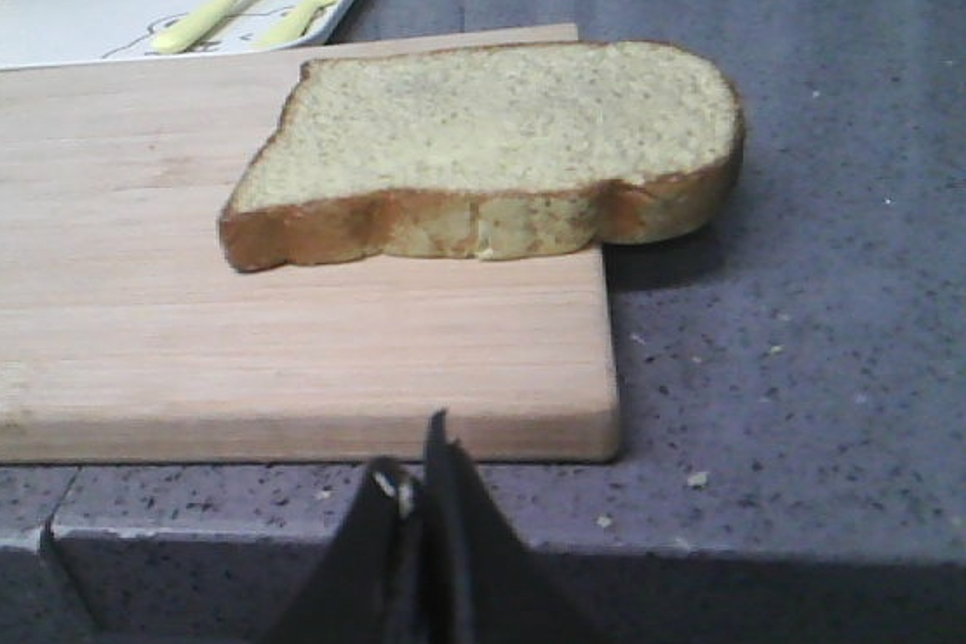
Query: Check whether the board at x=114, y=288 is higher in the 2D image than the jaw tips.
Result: Yes.
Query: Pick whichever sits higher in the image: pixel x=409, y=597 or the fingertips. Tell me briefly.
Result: The fingertips are higher in the image.
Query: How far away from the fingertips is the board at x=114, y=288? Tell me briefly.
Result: The separation between the fingertips and the board at x=114, y=288 measures 15.4 cm.
